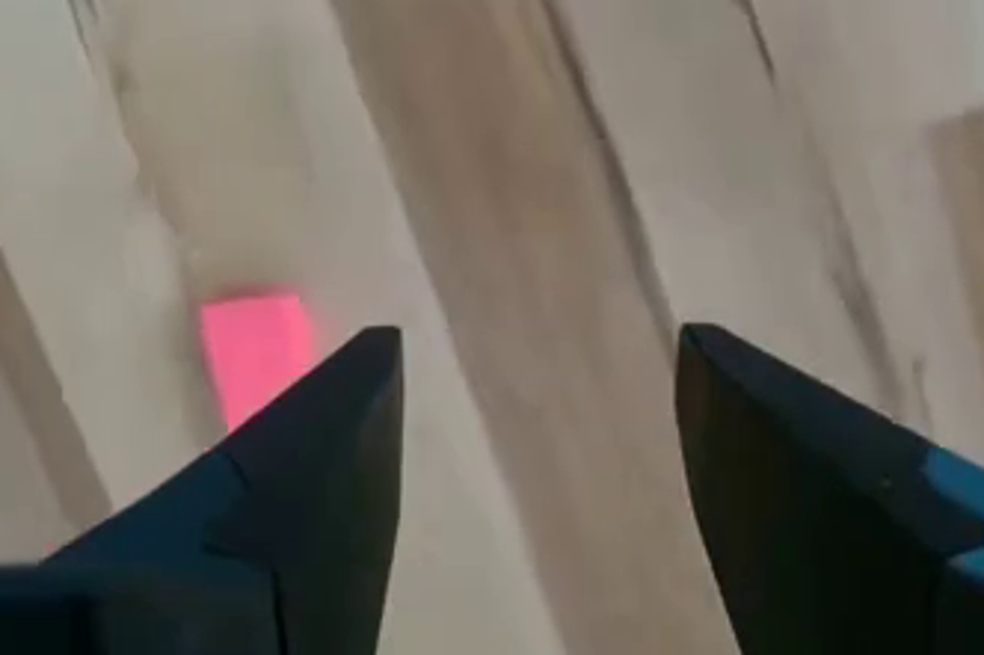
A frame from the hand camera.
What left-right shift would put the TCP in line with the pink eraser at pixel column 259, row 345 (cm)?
5.2 to the left

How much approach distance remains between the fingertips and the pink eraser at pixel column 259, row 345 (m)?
0.079

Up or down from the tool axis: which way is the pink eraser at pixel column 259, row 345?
down

